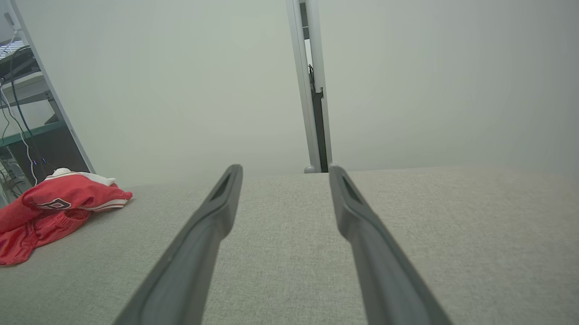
Which has the larger depth value, the spot at column 104, row 286 or the spot at column 238, row 73? Reply in plain English.
That would be the spot at column 238, row 73.
Please report the distance between the lens and the spot at column 258, row 229. Give it in inches. A rough figure will do. Reply in plain English.
It's roughly 12 in from the lens.
Find the garment and give the pixel.
column 54, row 203
